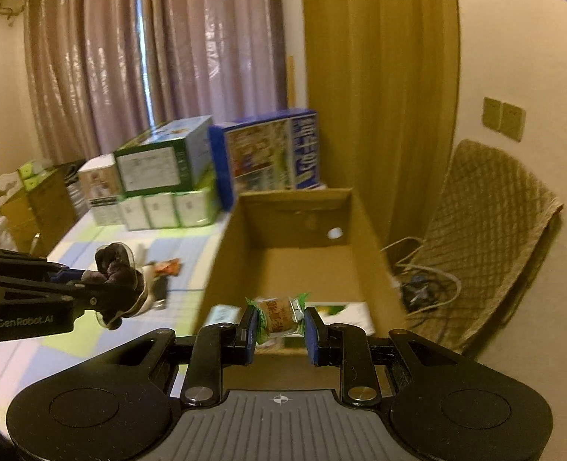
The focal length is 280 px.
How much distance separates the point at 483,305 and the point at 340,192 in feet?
1.598

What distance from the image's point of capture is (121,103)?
1382 mm

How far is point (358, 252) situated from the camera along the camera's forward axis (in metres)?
0.479

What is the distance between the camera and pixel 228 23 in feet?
3.976

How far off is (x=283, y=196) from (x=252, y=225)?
8.9 cm

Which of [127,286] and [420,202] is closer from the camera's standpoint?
[127,286]

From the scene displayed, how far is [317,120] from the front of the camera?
0.714m

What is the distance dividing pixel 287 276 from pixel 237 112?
1293 millimetres

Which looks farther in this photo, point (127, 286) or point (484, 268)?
point (484, 268)

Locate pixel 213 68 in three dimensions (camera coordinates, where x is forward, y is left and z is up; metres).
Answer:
(1.323, 0.381, 0.903)

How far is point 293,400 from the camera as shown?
54mm

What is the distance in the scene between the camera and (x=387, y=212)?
3.093 feet

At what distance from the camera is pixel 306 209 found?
52.3 centimetres

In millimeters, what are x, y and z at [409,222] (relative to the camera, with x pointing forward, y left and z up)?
(975, -475, 33)

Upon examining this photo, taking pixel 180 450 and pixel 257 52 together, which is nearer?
pixel 180 450

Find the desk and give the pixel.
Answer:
[20, 346]

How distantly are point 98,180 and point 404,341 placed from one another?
79.3 cm

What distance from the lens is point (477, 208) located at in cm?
62.8
